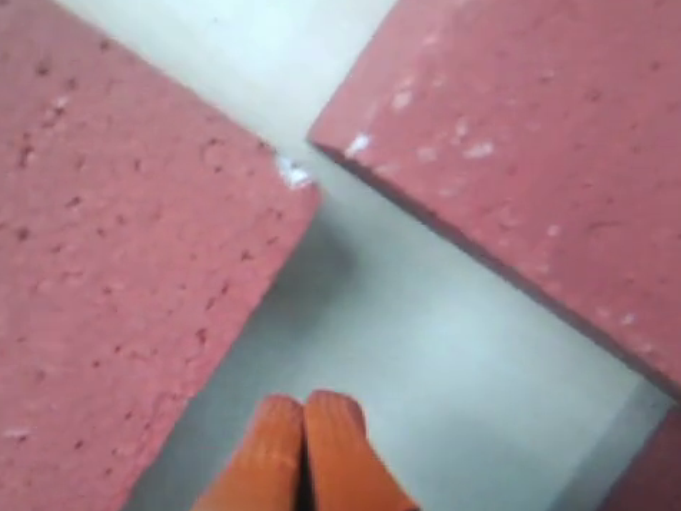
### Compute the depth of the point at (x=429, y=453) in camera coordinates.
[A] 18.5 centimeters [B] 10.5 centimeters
A

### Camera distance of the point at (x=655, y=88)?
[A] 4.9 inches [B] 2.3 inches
A

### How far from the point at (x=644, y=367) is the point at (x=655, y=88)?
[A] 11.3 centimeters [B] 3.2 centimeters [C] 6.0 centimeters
C

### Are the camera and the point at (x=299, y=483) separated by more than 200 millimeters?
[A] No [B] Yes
A

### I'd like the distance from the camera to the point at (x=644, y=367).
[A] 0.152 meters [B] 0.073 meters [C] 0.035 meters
A

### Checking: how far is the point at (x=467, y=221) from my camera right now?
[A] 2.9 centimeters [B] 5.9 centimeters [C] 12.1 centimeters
C

